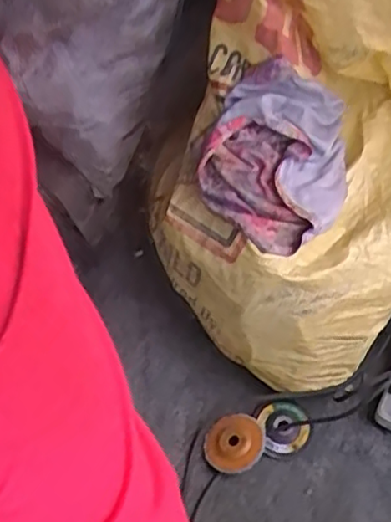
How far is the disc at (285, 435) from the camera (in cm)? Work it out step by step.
Opposite edges: (284, 400), (284, 458)
True size ≈ 8.1 cm
Size in pixels = 458 - 400 = 58 px
Focal length ≈ 670 px
Distance = focal length · true size / size in pixels = 670 · 8.1 / 58 = 93.6 cm
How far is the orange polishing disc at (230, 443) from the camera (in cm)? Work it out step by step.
Opposite edges: (203, 443), (264, 443)
True size ≈ 8.6 cm
Size in pixels = 264 - 203 = 61 px
Distance = focal length · true size / size in pixels = 670 · 8.6 / 61 = 94.5 cm
